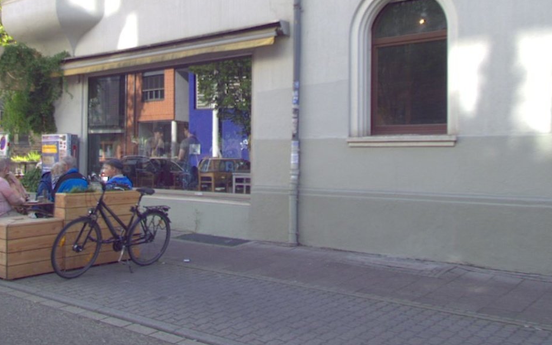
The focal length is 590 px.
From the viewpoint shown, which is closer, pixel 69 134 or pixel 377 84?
pixel 377 84

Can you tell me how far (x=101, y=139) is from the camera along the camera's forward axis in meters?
12.2

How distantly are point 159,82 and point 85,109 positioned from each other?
5262mm

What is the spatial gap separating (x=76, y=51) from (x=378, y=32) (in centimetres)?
657

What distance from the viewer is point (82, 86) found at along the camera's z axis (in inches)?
467

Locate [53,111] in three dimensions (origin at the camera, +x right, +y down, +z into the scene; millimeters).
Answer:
(-4901, -1291, 12400)

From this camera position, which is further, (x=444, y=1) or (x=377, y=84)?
(x=377, y=84)

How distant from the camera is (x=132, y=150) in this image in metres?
11.6

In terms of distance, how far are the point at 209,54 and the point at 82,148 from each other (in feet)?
12.4

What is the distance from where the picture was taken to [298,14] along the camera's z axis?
8.79 m

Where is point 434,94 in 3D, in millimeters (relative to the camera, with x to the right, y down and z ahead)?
(3213, -1575, 12597)

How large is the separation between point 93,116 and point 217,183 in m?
3.62

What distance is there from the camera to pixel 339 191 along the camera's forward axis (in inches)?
335

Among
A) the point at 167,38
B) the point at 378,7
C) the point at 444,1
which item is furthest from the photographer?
the point at 167,38

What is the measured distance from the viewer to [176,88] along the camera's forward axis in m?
17.1

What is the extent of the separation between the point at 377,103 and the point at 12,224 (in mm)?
5206

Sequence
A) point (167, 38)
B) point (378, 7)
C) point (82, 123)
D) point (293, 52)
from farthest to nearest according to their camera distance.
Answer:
point (82, 123)
point (167, 38)
point (293, 52)
point (378, 7)

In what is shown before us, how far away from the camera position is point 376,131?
8.66 meters

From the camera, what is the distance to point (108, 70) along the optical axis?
11446 mm

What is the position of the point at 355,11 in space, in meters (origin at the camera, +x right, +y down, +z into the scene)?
(1.11, -2.22, 8.44)

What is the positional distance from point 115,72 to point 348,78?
509 cm

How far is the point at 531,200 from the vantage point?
7.25 metres

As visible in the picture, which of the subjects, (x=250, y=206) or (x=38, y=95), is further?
(x=38, y=95)
